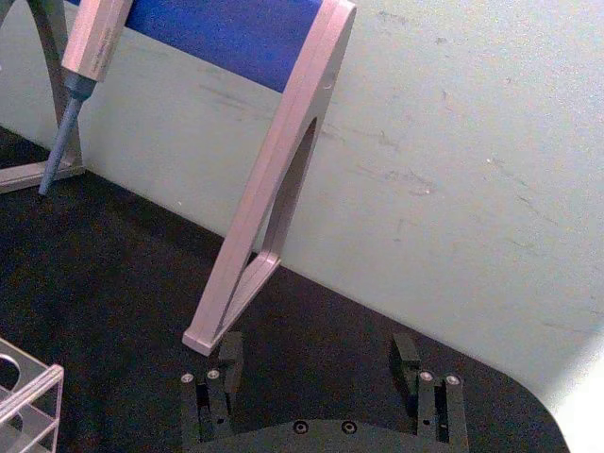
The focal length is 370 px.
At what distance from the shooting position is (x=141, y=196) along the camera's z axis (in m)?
0.47

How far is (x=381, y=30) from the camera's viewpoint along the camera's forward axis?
0.34 metres

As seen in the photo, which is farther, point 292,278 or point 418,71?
point 292,278

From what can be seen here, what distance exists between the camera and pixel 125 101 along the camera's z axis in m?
0.45

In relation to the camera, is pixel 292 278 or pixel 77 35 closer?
pixel 77 35

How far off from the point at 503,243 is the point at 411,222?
0.10 meters

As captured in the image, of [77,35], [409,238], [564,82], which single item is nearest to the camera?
[77,35]

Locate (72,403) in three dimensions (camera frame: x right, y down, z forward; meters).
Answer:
(-0.146, 0.114, 0.237)

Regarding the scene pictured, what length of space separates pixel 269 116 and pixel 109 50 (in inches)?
6.85

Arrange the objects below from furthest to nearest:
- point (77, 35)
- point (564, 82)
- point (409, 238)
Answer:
point (409, 238), point (564, 82), point (77, 35)

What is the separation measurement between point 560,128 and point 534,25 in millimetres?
93

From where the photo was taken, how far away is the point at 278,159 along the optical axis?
0.26m

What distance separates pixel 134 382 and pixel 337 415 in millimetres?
156

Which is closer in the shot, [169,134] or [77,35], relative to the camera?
[77,35]

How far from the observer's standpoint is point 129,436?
0.762 feet

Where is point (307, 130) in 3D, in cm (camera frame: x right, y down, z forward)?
(0.6, -7.8, 30.0)

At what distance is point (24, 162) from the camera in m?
0.45

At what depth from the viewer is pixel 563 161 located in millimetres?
344

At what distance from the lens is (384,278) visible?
43.0 cm

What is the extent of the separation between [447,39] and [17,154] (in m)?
0.51

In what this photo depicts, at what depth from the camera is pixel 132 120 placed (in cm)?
45.1

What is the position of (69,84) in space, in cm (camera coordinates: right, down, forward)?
(-16.6, -10.3, 26.6)

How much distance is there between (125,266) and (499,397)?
1.322 ft
